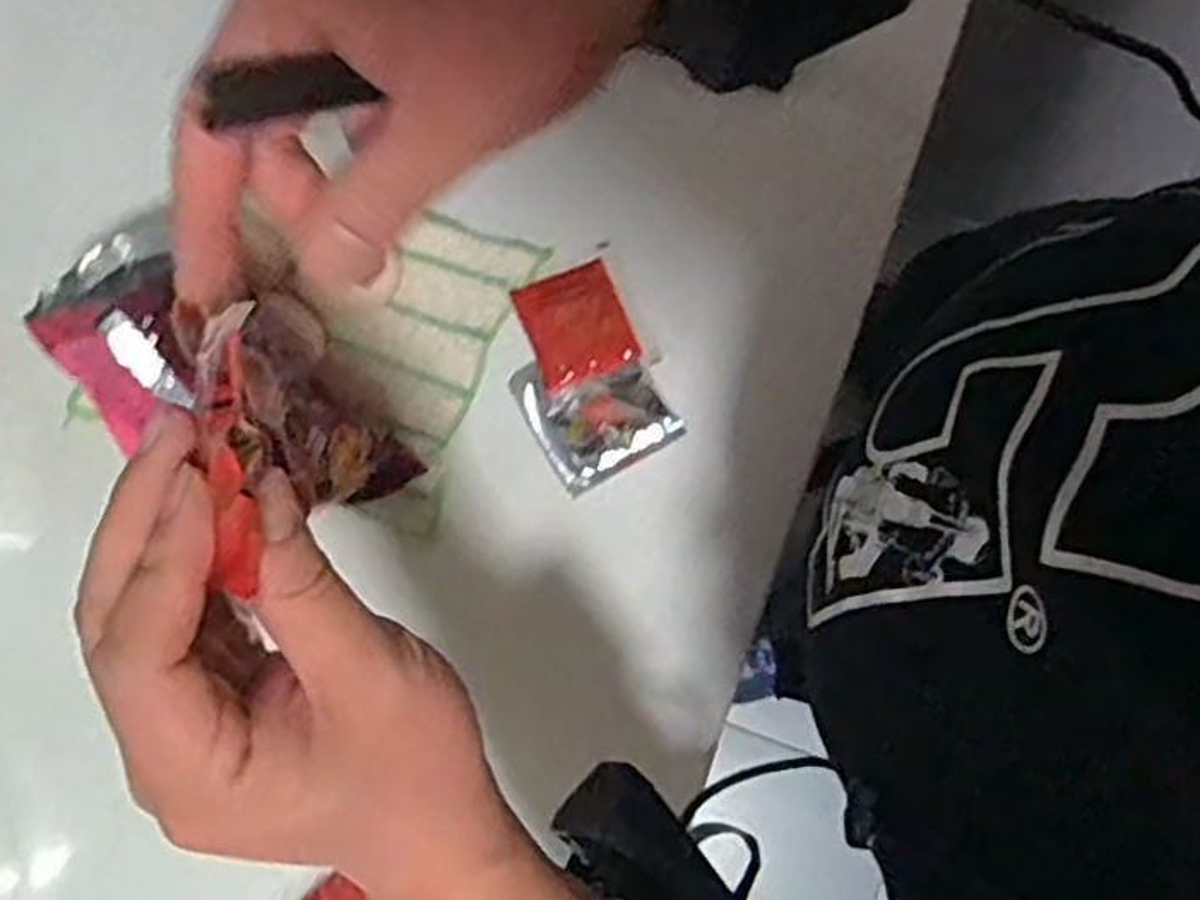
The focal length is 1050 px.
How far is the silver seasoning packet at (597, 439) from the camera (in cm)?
57.7
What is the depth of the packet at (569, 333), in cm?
58.4
